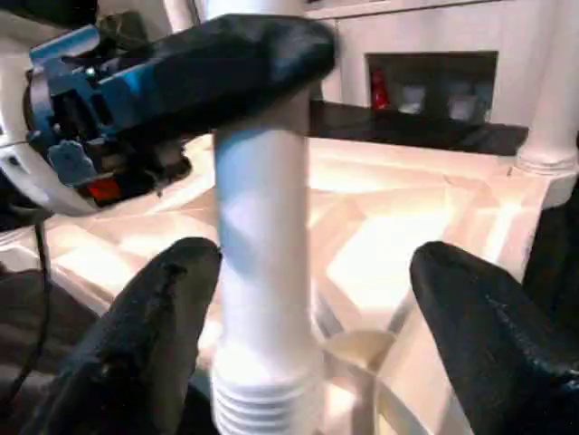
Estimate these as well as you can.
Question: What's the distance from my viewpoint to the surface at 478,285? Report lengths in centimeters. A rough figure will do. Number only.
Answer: 7

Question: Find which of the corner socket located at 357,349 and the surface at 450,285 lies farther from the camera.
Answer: corner socket located at 357,349

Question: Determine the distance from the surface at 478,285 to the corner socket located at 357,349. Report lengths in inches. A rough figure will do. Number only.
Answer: 6

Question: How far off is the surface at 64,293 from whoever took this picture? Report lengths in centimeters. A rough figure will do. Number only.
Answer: 37

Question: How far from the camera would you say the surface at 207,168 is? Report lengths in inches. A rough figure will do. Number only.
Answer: 19

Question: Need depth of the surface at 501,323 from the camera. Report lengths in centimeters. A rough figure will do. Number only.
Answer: 6

